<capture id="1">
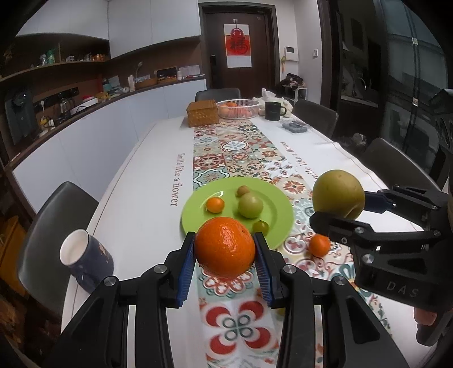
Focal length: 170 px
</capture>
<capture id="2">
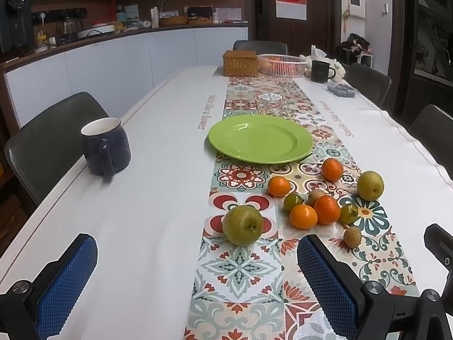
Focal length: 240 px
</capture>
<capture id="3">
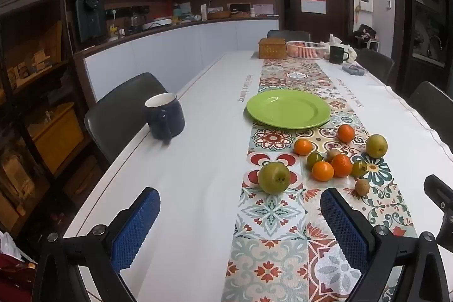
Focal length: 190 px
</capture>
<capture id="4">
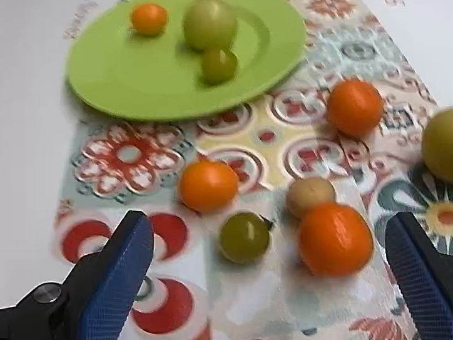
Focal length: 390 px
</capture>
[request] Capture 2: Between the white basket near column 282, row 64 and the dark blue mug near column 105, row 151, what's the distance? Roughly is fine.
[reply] It's about 923 mm.
